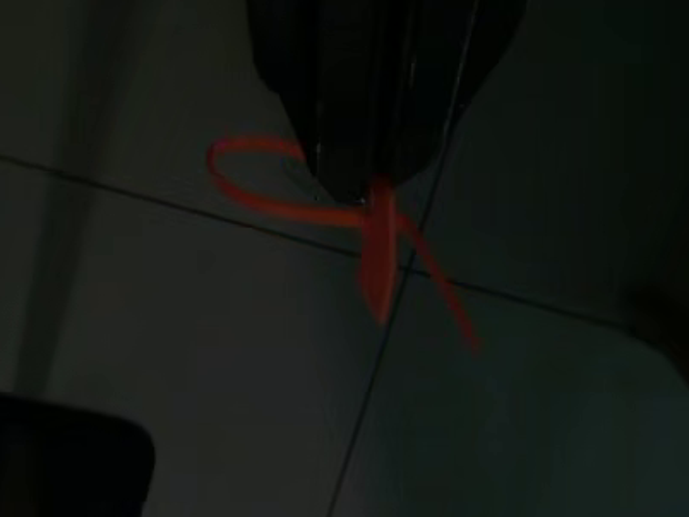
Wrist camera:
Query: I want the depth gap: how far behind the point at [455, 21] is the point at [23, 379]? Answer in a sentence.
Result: In this image, the point at [23, 379] is behind the point at [455, 21] by roughly 61.0 cm.
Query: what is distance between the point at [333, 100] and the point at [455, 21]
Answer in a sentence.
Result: The point at [333, 100] and the point at [455, 21] sit about 1.8 cm from each other.
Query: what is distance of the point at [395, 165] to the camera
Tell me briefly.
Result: The camera depth at the point at [395, 165] is 9.4 cm.
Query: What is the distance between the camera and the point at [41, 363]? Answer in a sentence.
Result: The point at [41, 363] appears at a camera distance of 68.4 cm.
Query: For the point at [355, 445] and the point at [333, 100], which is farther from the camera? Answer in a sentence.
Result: Comparing the point at [333, 100] and the point at [355, 445], the more distant object is the point at [355, 445].
